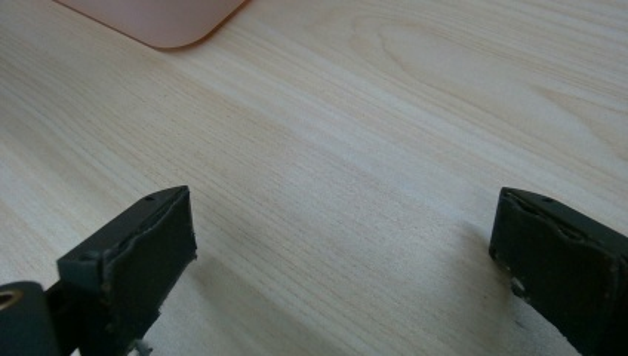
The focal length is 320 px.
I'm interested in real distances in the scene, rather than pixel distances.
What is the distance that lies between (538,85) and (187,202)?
13.8cm

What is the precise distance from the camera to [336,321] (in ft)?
0.302

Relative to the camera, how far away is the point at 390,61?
0.138 metres

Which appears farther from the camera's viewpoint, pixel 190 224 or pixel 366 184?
pixel 366 184

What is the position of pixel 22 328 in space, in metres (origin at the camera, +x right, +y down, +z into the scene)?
(-0.042, 0.022, 0.047)

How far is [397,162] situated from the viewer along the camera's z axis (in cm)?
11.5

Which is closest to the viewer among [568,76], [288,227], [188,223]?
[188,223]

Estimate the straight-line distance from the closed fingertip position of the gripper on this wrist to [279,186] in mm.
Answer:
21

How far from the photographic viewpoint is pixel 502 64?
0.134 meters

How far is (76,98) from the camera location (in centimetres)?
13.8

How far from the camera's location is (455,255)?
0.099m

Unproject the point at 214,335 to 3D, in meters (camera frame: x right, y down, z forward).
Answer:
(-0.028, 0.045, 0.092)

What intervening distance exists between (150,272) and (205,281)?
36 millimetres

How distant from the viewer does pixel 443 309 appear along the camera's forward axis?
0.092m

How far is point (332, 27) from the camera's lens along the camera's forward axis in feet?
0.493

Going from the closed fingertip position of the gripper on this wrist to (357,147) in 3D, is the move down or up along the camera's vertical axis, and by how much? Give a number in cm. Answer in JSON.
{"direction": "up", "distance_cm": 1.8}

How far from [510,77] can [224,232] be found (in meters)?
0.127

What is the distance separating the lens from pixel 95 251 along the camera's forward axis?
56 mm

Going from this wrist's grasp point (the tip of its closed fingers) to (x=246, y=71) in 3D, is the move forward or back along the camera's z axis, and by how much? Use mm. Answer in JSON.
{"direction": "forward", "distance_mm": 27}

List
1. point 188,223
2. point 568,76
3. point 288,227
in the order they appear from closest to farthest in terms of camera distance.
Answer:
point 188,223, point 288,227, point 568,76

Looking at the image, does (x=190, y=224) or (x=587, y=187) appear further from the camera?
(x=587, y=187)

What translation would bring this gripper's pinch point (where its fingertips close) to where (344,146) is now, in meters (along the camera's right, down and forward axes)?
(0.003, -0.018, 0.007)

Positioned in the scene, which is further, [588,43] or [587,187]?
[588,43]

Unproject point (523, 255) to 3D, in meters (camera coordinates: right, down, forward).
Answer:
(0.050, 0.019, 0.075)

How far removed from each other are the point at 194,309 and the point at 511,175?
0.367 ft

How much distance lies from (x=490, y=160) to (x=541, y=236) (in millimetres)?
49

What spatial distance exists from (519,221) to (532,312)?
34 millimetres
